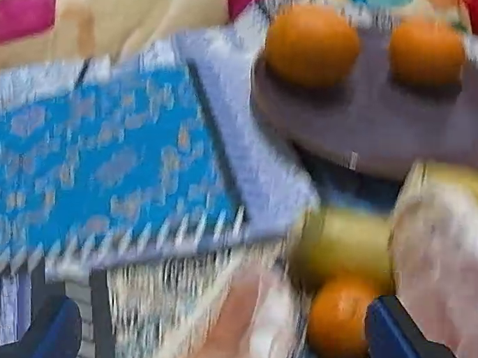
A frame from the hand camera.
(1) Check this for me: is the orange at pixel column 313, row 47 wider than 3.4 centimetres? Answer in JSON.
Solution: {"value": true}
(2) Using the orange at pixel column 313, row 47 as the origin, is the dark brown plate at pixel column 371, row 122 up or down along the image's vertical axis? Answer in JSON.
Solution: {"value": "down"}
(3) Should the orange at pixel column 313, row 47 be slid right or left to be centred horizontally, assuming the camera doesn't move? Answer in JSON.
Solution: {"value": "left"}
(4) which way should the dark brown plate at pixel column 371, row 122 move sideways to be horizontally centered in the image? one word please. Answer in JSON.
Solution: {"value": "left"}
